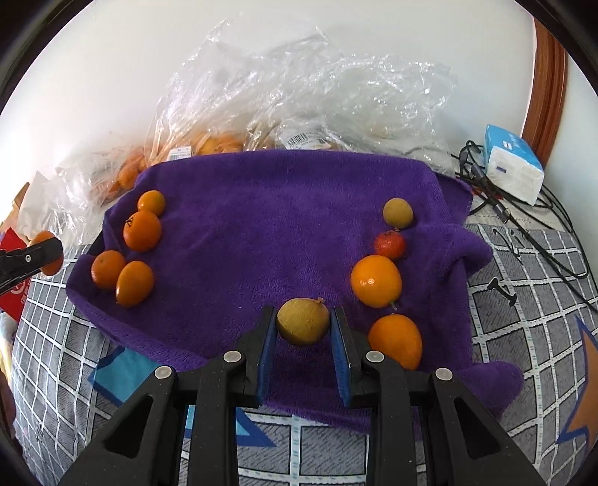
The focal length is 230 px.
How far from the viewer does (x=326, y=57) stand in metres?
0.22

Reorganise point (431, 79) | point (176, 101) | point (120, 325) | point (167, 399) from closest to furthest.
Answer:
point (167, 399), point (120, 325), point (431, 79), point (176, 101)

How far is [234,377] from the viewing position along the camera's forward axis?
69 mm

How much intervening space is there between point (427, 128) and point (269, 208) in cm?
23.3

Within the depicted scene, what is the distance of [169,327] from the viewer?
0.14m

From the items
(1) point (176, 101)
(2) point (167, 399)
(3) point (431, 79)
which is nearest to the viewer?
(2) point (167, 399)

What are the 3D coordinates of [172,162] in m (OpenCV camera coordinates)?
(-0.166, -0.116, 0.241)

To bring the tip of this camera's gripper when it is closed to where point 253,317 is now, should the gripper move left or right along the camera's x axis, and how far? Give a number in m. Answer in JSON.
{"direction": "left", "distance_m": 0.034}

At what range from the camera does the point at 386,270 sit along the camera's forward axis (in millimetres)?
129

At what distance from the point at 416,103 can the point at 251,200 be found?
236mm

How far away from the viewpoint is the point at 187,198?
9.33 inches

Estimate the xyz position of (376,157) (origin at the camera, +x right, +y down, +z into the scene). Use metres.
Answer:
(0.069, -0.092, 0.198)

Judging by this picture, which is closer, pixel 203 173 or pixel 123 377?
pixel 123 377

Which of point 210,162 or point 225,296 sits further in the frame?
point 210,162

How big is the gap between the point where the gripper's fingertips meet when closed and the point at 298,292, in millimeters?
27

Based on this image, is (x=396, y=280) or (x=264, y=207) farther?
(x=264, y=207)

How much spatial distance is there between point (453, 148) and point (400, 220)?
0.24 meters

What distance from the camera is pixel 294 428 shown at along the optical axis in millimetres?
104

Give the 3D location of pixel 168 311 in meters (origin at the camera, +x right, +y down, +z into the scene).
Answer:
(-0.104, 0.044, 0.151)

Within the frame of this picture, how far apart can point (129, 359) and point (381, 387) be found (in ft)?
0.59

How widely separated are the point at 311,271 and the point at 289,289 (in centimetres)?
2.0

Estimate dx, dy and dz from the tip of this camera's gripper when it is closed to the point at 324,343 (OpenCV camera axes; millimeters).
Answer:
(11, 17, 0)

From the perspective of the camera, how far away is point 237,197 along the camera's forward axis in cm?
22.7

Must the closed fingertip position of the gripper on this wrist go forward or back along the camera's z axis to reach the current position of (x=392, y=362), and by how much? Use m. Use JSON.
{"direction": "back", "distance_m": 0.057}

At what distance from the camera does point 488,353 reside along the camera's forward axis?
0.356 feet

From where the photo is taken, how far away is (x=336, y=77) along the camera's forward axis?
21.9 cm

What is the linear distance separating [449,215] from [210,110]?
1.067 feet
